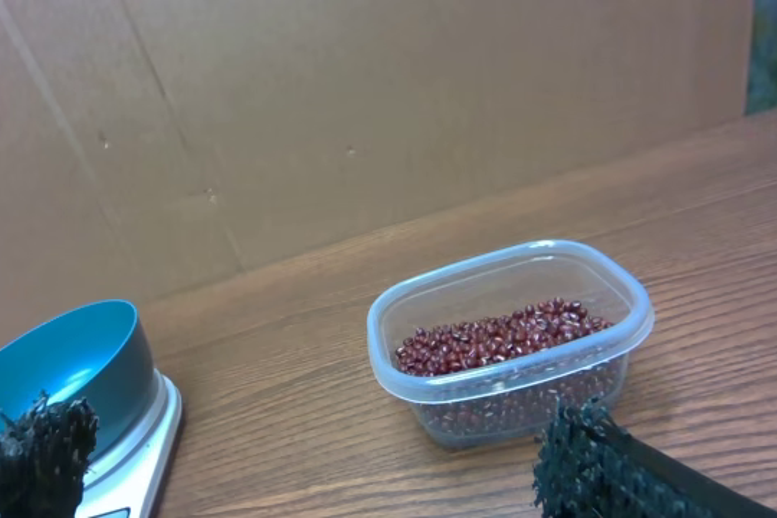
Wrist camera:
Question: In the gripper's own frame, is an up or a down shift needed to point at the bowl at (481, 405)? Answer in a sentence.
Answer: Move the gripper down.

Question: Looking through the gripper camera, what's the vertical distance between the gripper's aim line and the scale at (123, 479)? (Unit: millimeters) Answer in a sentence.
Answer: Shift 217 mm down to line up.

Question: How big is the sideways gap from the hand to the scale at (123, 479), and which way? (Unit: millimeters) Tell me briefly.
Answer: Roughly 147 mm left.

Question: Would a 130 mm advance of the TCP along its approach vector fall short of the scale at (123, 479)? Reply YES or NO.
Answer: YES

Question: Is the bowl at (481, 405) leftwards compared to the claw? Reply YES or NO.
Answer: NO

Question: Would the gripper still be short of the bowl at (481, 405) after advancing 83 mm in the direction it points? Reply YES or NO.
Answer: YES

